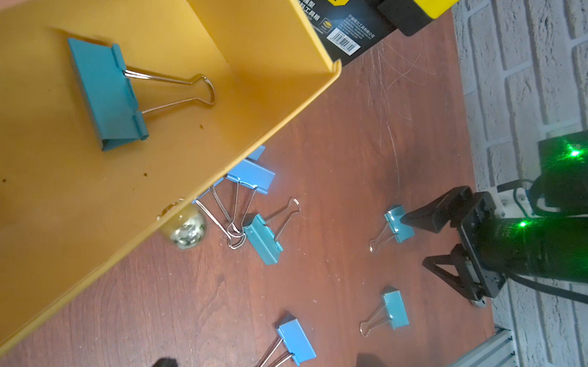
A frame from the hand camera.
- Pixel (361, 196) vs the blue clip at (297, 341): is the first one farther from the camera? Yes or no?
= Yes
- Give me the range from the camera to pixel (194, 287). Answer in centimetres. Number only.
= 25.9
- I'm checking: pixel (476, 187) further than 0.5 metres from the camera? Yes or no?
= Yes
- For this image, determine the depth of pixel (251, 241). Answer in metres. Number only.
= 0.299
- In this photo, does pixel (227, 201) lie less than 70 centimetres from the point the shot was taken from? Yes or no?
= Yes
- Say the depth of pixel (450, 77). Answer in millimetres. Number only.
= 606
